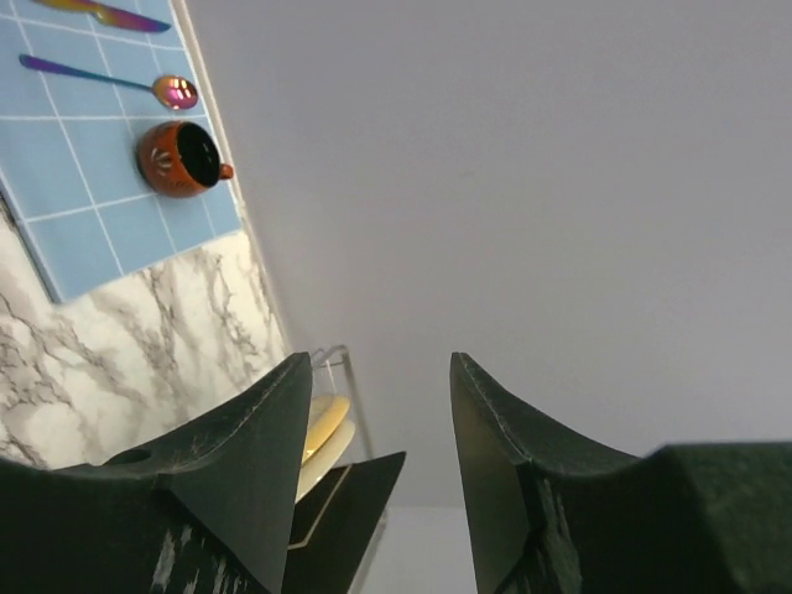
Operator: For the slowest grab of the mug, should the gripper parked at the right or left edge of the picture be used?
Robot: right
Operator: If the mug were pushed to the left in the image, would it end up nearer the photo's centre?
Robot: no
